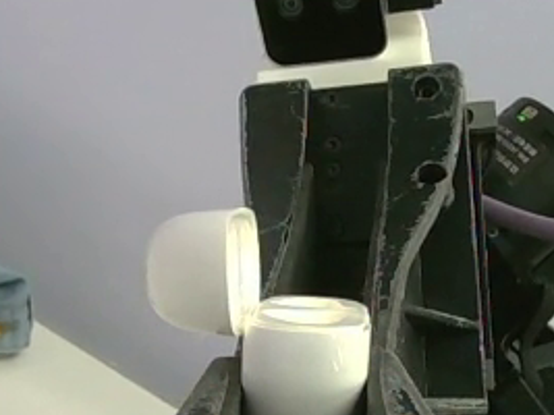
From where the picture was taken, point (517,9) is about 0.717 meters away.
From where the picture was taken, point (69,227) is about 0.844 meters away.
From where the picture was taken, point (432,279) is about 0.223 meters away.
